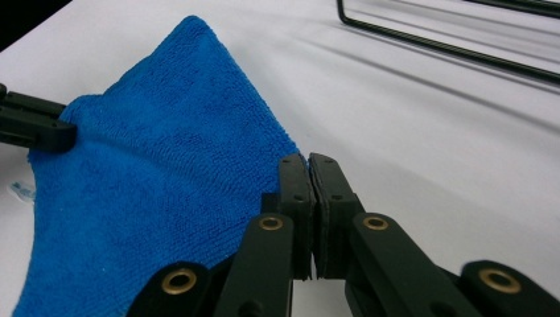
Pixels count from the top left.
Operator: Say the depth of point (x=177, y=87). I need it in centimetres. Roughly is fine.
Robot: Depth: 18 centimetres.
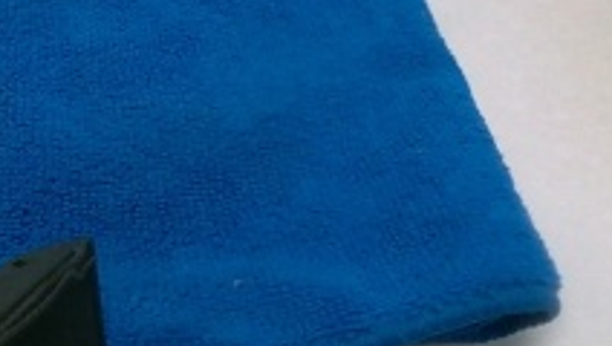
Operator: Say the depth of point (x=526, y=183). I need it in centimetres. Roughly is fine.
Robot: Depth: 18 centimetres.
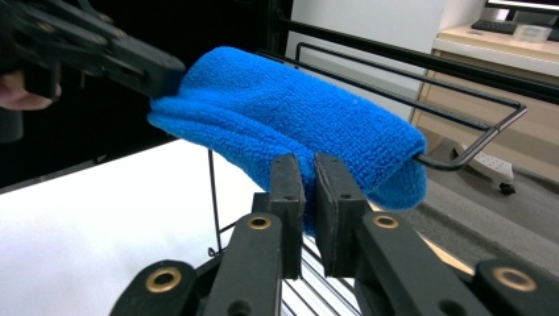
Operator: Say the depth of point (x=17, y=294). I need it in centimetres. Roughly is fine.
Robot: Depth: 33 centimetres.
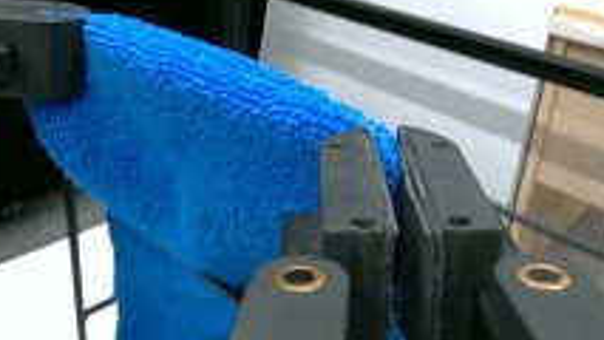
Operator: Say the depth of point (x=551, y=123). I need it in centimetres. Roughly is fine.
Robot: Depth: 137 centimetres.
